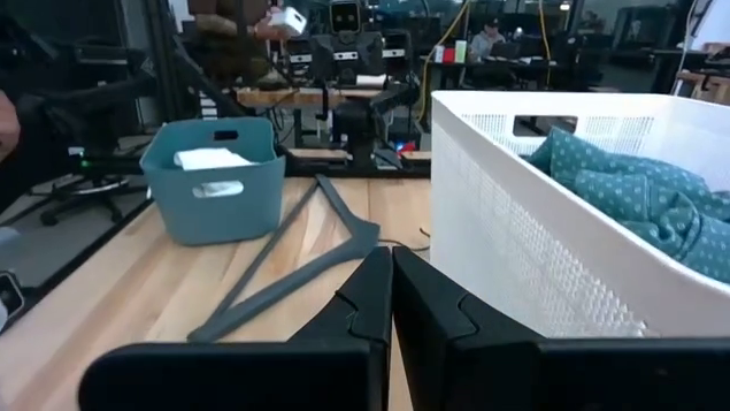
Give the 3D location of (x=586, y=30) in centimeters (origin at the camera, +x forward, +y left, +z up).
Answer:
(443.0, -265.8, 209.6)

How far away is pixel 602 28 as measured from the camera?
4.339m

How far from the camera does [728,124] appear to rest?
379mm

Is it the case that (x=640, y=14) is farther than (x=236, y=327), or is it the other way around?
(x=640, y=14)

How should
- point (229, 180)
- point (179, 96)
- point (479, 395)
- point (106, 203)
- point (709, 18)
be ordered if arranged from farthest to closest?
point (709, 18), point (106, 203), point (179, 96), point (229, 180), point (479, 395)

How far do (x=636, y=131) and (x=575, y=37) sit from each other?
4.994m

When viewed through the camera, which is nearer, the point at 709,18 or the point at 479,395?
the point at 479,395

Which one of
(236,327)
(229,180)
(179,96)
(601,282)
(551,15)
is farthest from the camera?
(551,15)

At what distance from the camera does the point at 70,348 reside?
35.6 cm

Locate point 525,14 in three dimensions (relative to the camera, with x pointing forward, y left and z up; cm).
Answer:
(446.1, -193.9, 230.2)

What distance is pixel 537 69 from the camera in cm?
451.8

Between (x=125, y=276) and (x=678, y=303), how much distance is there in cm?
52.8

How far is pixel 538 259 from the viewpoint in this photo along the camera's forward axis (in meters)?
0.199

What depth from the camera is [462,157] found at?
317mm

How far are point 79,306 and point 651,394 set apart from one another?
1.694 ft

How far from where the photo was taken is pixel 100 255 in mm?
500

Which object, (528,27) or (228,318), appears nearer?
(228,318)

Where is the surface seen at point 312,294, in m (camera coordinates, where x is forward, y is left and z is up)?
(0.440, 0.062, -0.104)

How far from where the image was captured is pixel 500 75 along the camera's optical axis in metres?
4.564

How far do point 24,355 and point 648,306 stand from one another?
0.485m

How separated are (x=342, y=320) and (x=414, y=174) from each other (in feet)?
2.381

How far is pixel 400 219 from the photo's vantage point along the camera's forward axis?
61.4cm

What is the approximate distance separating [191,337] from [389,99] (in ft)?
1.737
